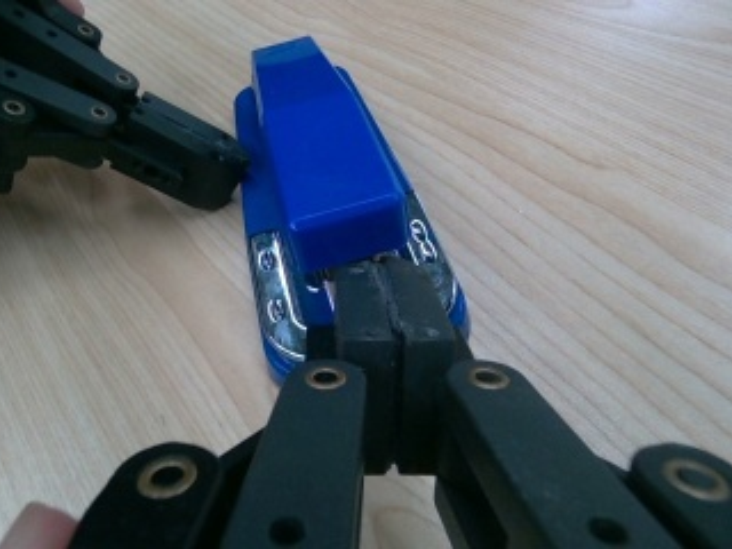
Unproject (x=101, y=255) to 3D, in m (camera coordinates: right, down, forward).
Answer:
(-0.094, -0.007, 0.172)

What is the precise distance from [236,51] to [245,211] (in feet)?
0.392

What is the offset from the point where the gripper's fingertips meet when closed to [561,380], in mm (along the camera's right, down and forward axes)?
(49, 21, 20)

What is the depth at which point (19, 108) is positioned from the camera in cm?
12.7

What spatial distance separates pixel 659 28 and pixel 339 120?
6.75 inches

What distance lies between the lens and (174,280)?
16.3cm

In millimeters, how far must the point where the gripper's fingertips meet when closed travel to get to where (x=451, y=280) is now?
22

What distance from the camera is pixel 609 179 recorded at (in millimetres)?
170

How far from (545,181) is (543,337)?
59 millimetres

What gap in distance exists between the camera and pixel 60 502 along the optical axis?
0.125 metres

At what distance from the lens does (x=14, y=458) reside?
0.435 feet

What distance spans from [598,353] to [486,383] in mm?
77

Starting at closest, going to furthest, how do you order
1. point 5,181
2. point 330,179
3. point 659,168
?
point 330,179 → point 5,181 → point 659,168

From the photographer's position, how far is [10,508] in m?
0.125

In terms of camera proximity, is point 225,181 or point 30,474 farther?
point 225,181

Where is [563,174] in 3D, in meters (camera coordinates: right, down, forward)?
(0.067, -0.034, 0.173)

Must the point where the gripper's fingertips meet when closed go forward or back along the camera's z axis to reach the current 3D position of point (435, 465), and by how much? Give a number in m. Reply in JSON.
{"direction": "back", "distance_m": 0.032}

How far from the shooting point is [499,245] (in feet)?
0.521

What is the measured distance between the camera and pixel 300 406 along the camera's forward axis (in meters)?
0.066

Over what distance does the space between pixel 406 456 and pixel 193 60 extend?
8.84 inches

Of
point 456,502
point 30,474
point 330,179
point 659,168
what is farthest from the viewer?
point 659,168

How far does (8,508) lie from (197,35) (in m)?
0.222

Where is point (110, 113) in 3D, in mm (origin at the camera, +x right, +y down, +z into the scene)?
(-75, -48, 142)

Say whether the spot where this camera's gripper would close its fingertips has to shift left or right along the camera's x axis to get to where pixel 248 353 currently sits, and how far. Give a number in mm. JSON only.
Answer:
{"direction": "left", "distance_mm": 37}

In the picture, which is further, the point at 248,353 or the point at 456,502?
the point at 248,353

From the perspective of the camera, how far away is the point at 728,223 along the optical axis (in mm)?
156

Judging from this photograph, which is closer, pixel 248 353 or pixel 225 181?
pixel 248 353
